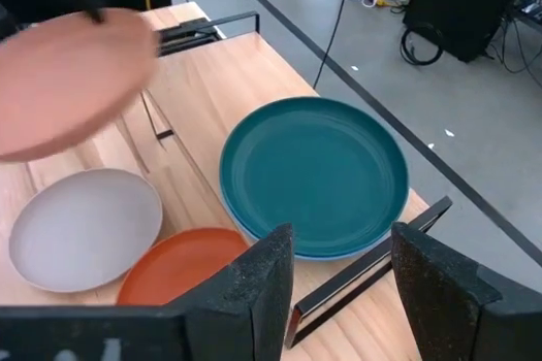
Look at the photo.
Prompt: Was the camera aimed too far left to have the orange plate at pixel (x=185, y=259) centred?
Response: no

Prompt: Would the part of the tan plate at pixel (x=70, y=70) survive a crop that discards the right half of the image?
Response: yes

